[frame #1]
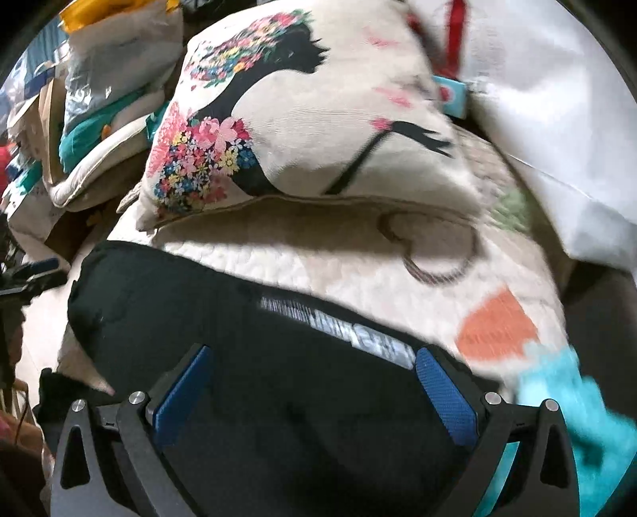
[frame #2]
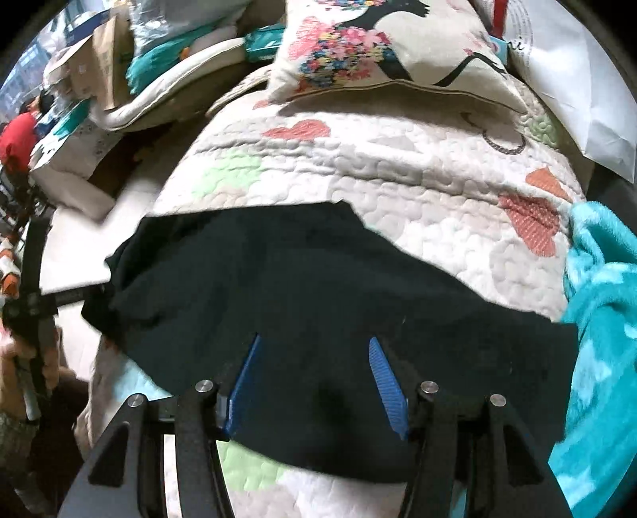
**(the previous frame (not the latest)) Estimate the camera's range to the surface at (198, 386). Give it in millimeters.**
roughly 89 millimetres

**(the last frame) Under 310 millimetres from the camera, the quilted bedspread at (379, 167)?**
yes

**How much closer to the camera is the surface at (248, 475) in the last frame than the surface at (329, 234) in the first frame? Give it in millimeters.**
107 millimetres

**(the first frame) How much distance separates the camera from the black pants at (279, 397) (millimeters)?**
roughly 165 millimetres

